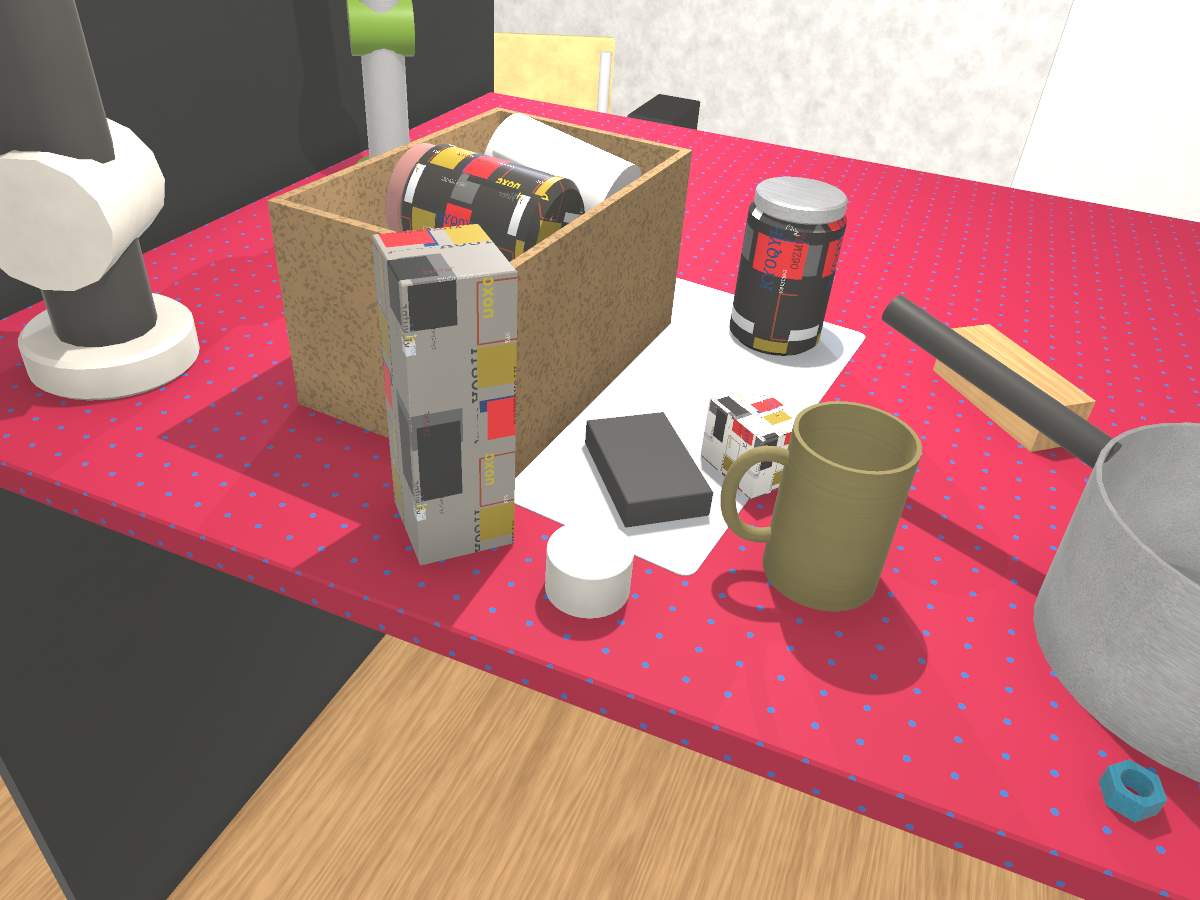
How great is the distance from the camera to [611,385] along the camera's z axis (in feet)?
2.588

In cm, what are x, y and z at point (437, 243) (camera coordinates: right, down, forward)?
(-9.3, -11.9, 52.1)

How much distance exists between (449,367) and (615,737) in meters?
1.188

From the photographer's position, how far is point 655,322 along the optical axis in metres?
0.847

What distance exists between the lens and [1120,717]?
512 millimetres

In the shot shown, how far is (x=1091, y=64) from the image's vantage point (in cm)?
236.9

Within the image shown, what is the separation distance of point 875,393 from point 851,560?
0.958 ft

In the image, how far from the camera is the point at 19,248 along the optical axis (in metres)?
0.653

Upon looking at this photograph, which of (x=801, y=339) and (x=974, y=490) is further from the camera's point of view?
(x=801, y=339)

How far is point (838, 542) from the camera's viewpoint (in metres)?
0.550

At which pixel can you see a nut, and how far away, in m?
(1137,782), 0.486 m

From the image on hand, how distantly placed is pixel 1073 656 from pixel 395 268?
0.450 meters

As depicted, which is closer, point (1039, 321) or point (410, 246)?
point (410, 246)

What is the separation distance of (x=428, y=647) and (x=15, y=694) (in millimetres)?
638

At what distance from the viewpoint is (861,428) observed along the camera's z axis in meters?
0.587

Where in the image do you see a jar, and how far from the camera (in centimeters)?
(479,196), 65.6 centimeters

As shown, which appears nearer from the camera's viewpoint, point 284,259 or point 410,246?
point 410,246

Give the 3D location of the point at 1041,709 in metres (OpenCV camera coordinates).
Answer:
(0.258, 0.152, 0.530)

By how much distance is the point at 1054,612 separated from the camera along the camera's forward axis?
1.822 ft
